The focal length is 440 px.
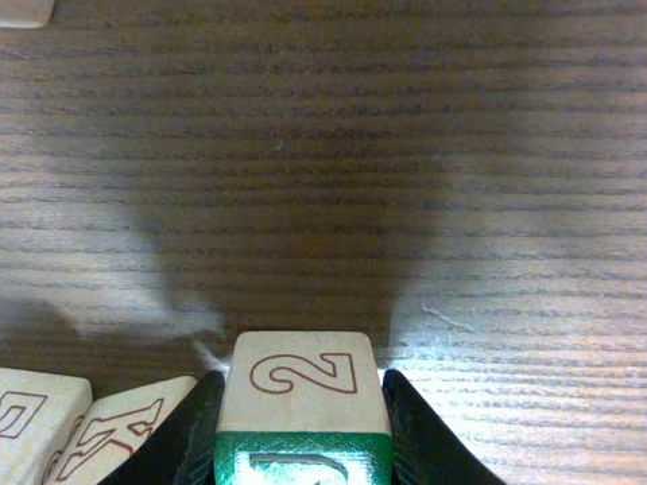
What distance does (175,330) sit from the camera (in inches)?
3.91

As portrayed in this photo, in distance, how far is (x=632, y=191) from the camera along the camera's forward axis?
0.09 meters

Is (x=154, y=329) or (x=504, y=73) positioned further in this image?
(x=154, y=329)

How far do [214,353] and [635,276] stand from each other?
0.305ft

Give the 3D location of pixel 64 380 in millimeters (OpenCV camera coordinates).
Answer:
(-63, 34, 102)

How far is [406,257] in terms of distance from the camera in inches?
3.64

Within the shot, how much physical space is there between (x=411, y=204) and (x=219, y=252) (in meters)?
0.04

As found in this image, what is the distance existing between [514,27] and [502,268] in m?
0.05

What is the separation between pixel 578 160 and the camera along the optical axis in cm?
8.5

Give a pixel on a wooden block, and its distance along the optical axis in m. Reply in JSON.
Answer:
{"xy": [299, 381], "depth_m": 0.084}

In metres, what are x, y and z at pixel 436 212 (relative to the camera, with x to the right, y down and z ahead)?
(0.022, -0.006, 0.088)

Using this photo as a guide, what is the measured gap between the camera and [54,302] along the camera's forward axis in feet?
0.31

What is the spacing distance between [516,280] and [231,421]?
0.212 ft

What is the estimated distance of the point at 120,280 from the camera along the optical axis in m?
0.09

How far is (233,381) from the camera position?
3.27 inches

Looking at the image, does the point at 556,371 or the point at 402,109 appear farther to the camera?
the point at 556,371

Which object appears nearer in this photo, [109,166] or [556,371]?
[109,166]

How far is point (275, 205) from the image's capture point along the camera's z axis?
0.09 metres
